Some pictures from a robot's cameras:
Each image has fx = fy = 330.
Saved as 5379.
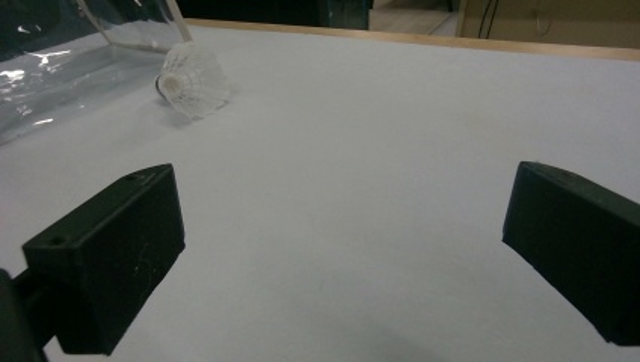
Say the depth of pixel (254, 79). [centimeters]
~35.9 centimetres.

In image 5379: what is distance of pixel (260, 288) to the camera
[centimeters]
~16.0 centimetres.

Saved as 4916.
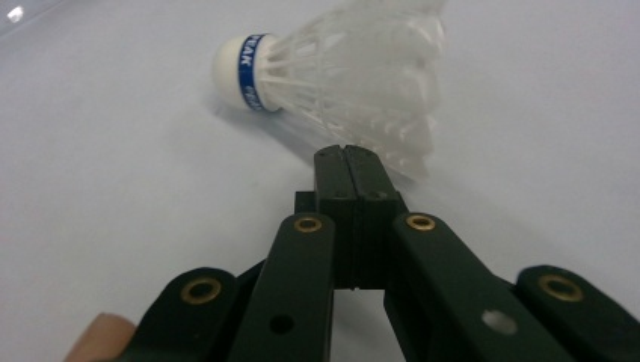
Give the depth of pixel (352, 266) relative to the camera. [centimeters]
~8.9 centimetres.

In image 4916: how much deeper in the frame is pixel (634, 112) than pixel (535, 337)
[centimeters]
~12.2 centimetres.

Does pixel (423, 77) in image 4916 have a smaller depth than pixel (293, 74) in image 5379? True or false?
True.

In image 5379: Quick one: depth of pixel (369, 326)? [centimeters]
~14.0 centimetres.

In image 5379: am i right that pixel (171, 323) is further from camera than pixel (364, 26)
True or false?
False.

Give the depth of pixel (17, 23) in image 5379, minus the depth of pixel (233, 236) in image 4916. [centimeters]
30.2 centimetres.

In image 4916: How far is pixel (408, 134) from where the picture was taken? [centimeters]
~12.9 centimetres.

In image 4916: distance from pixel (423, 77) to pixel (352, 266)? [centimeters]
~7.1 centimetres.

